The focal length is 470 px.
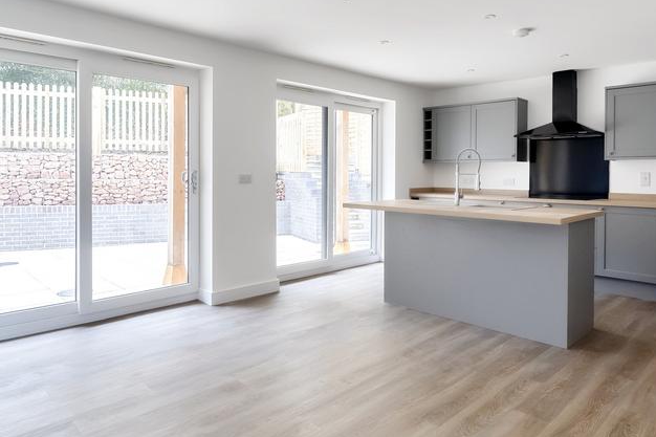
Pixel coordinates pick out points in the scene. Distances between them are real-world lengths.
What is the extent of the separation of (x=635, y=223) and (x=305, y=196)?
347 cm

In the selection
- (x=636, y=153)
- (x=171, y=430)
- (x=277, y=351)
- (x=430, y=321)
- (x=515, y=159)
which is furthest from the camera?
(x=515, y=159)

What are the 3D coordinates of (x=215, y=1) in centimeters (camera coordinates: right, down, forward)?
(-80, -156, 329)

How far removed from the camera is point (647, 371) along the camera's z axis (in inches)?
114

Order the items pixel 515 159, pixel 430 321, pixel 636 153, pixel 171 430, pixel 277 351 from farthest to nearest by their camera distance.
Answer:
pixel 515 159, pixel 636 153, pixel 430 321, pixel 277 351, pixel 171 430

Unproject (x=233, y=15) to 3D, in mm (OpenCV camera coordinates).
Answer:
(-732, -1587, 3586)

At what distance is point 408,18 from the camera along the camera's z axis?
11.8ft

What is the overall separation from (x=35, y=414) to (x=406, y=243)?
2.86m

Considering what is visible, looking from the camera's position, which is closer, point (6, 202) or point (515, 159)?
point (6, 202)

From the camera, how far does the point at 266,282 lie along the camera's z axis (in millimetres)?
4892

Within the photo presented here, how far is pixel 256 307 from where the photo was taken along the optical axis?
440 centimetres

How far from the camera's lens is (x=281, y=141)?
5197 millimetres

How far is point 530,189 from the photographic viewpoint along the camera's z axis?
5.88 meters

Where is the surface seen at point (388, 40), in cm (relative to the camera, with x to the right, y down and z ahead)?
(56, -166, 423)

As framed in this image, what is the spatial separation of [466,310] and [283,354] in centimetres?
153

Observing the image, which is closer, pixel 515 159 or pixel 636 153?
pixel 636 153

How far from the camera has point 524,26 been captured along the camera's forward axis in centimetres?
373

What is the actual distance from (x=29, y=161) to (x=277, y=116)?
233 centimetres

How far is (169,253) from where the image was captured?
449 cm

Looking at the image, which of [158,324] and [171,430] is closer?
[171,430]

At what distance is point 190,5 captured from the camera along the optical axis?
3398 millimetres

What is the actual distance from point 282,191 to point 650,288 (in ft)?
12.7

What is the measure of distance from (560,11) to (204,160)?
328 cm
